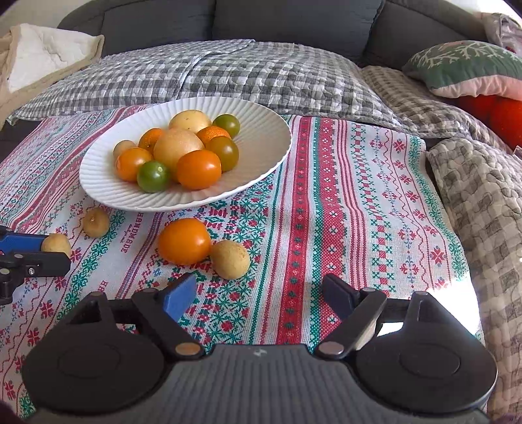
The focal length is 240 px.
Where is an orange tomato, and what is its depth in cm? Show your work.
Location: (183, 242)
Endpoints: (184, 218), (184, 265)
Size in the image = 265 - 218 = 47 px
Real size ≈ 3.2 cm
Depth = focal length · real size / size in the image = 240 · 3.2 / 47 = 16.3 cm
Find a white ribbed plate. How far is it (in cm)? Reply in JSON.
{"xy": [263, 140], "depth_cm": 23.0}
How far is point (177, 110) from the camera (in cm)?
27.6
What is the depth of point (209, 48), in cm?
53.7
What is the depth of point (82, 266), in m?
0.159
